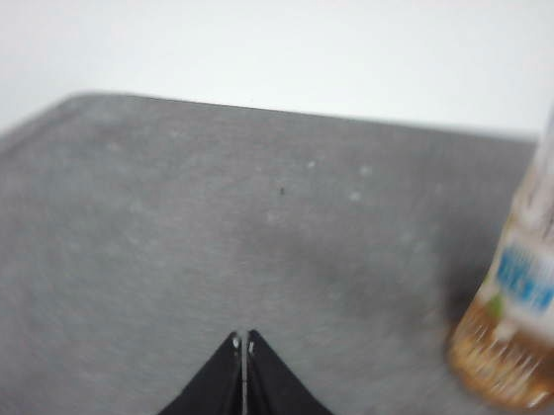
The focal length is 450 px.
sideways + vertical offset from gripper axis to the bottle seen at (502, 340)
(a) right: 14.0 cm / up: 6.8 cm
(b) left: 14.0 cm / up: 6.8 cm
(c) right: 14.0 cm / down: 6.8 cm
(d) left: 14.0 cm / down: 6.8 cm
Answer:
c
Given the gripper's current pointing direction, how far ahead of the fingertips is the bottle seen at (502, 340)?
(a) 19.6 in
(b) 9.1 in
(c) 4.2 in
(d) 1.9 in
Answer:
c
